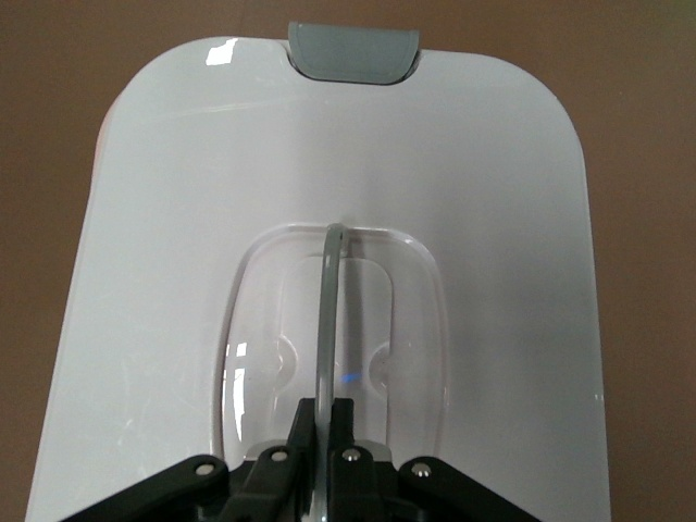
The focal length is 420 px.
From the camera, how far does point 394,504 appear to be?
0.11 m

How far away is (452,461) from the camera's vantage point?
0.17m

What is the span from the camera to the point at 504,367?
184 millimetres

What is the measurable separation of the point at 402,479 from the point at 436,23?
414 millimetres

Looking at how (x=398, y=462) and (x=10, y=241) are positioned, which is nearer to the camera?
(x=398, y=462)

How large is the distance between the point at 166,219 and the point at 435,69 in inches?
6.01

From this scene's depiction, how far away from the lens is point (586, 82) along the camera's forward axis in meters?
0.39

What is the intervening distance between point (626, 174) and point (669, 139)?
0.06 metres

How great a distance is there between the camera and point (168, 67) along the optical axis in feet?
0.70

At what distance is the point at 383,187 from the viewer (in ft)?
0.66

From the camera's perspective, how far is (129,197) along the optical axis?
0.20 meters

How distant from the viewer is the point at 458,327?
18.7cm

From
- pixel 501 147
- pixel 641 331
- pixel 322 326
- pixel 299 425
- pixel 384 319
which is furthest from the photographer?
pixel 641 331

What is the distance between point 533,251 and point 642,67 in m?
0.33

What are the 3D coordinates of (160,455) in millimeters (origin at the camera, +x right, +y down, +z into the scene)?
(-77, 77, 169)

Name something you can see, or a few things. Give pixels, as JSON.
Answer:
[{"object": "clear handle", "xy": [326, 314]}]

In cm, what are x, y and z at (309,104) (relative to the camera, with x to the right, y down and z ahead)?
(-2.1, -8.0, 21.0)

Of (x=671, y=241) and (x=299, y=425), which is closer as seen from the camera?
(x=299, y=425)
